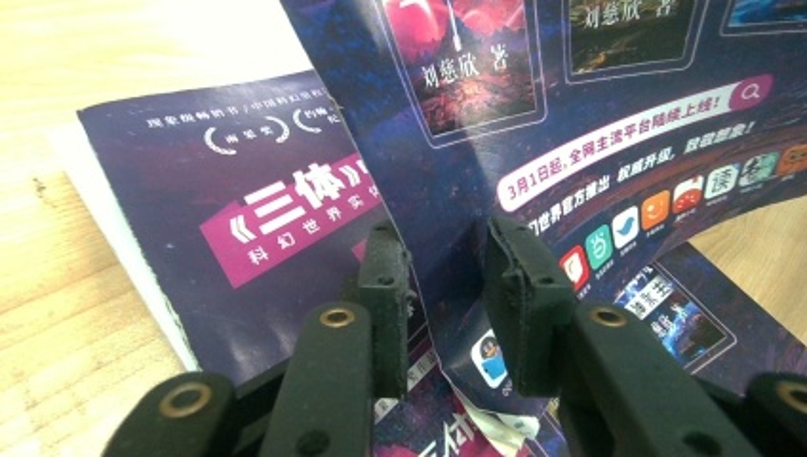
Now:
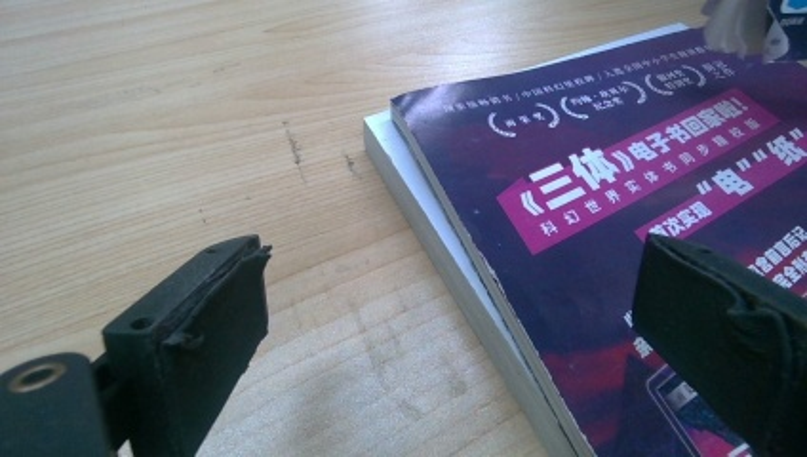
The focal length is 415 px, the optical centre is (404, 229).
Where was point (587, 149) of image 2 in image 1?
[314, 165]
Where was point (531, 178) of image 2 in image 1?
[247, 200]
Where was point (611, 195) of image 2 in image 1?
[333, 212]
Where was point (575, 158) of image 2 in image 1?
[300, 176]
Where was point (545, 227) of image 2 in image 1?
[254, 255]
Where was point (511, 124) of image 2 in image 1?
[232, 140]
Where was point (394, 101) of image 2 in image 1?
[83, 115]
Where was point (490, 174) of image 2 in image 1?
[196, 198]
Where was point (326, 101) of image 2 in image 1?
[12, 108]
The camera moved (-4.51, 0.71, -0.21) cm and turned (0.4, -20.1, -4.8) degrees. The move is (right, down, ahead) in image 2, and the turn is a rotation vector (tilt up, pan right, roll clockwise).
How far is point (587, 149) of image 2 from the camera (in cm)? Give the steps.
Match in image 1: (314, 165)
Lens distortion: small
With the camera's turn undone = (314, 165) rotated by (-0.4, 20.1, 4.8) degrees = (467, 168)
Parallax in x = 467 - 587 = -120 px
Pixels from centre = 467 - 404 = 63 px
Depth = (focal length * move right - pixels from centre * move ahead) / parallax = (415 * (-4.51) - 63 * (-0.21)) / (-120) = (-1871.65 - (-13.23)) / (-120) = -1858.42 / (-120) = 15.5 cm
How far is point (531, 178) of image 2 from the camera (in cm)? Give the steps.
Match in image 1: (247, 200)
Lens distortion: small
With the camera's turn undone = (247, 200) rotated by (-0.4, 20.1, 4.8) degrees = (402, 198)
Parallax in x = 402 - 531 = -129 px
Pixels from centre = 402 - 404 = -2 px
Depth = (focal length * move right - pixels from centre * move ahead) / parallax = (415 * (-4.51) - (-2) * (-0.21)) / (-129) = (-1871.65 - 0.42) / (-129) = -1872.07 / (-129) = 14.5 cm
